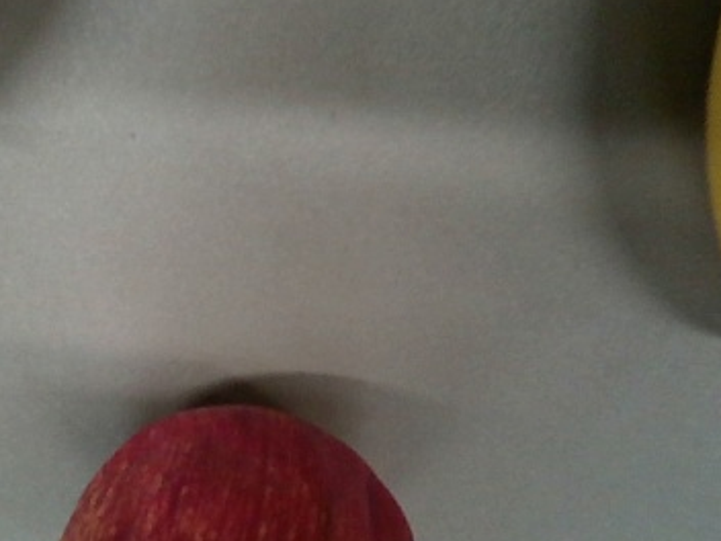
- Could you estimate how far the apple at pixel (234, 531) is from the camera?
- About 123 mm.
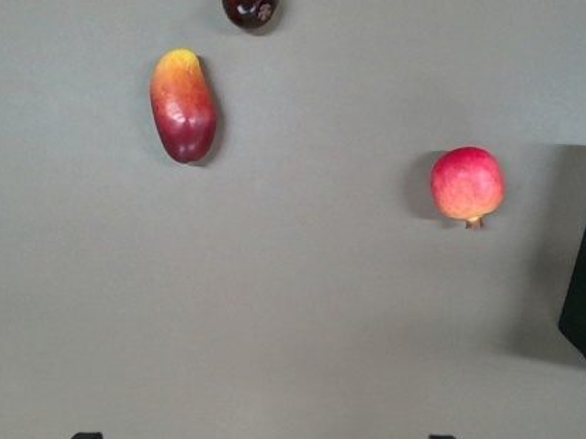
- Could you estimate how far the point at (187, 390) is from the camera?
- About 676 mm.
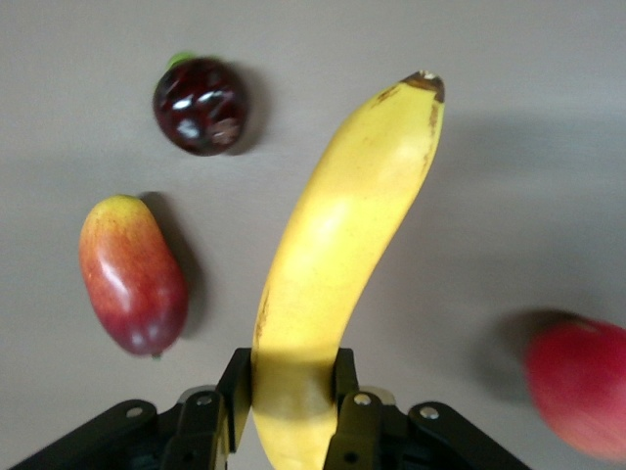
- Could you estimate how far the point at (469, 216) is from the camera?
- About 261 mm.
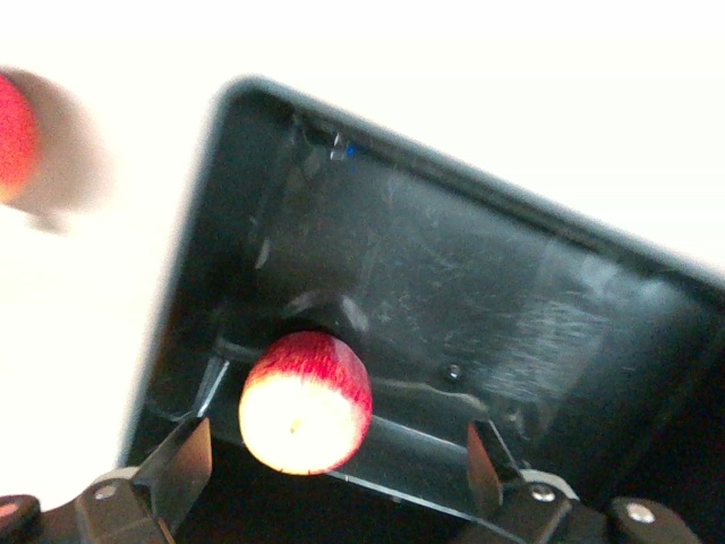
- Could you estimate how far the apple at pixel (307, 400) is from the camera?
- About 224 mm.
